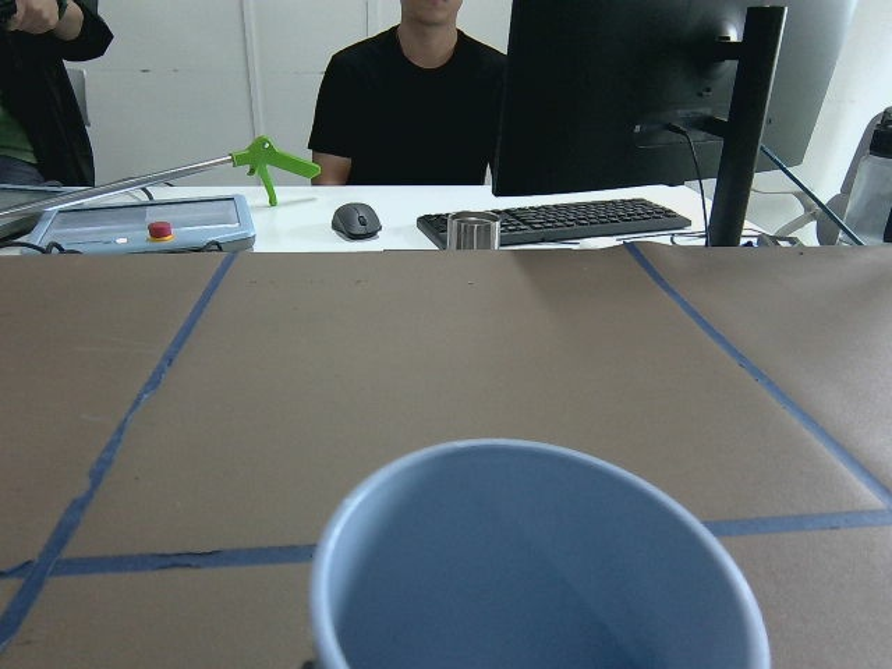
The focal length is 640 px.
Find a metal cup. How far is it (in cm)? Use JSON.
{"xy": [468, 229], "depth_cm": 68.1}
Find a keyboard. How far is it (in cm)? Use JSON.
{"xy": [537, 223], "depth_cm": 101.8}
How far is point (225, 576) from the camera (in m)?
0.272
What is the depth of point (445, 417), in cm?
38.3
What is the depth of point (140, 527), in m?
0.298
